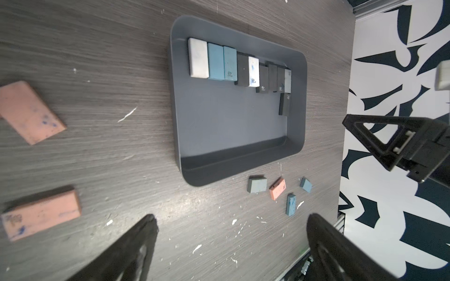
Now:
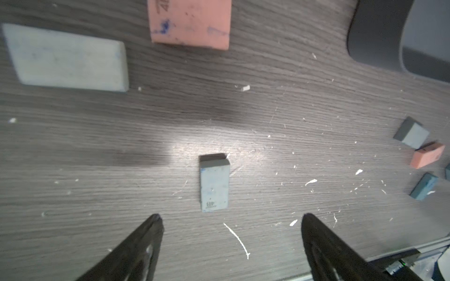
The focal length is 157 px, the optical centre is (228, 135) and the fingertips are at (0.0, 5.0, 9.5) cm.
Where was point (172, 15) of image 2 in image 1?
[26, 222]
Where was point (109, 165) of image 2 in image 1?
out of view
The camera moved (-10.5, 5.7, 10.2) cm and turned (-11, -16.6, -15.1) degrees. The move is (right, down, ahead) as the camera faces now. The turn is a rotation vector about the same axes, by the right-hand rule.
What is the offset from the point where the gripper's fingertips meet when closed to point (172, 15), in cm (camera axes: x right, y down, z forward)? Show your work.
Match in image 1: (26, 222)
Lens distortion: small, but non-square pixels can throw off triangulation
Estimated depth ≈ 8.5 cm
Right of the camera ≈ -3.1 cm
Down from the camera ≈ -6.1 cm
From the fingertips = (right, down, depth) - fingertips = (-3.1, -6.1, 8.5) - (0.0, 5.0, 9.5) = (-3.1, -11.1, -1.0) cm
Between the fingers? no
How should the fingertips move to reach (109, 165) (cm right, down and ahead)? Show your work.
Match in image 1: out of view, so can't triangulate
Estimated depth ≈ 11.1 cm
Right of the camera = (x - centre x) · depth / focal length = (109 - 228) · 11.1 / 157 = -8.4 cm
Down from the camera = (y - centre y) · depth / focal length = (165 - 135) · 11.1 / 157 = 2.1 cm
From the fingertips = (right, down, depth) - fingertips = (-8.4, 2.1, 11.1) - (0.0, 5.0, 9.5) = (-8.4, -2.9, 1.6) cm
Between the fingers? no
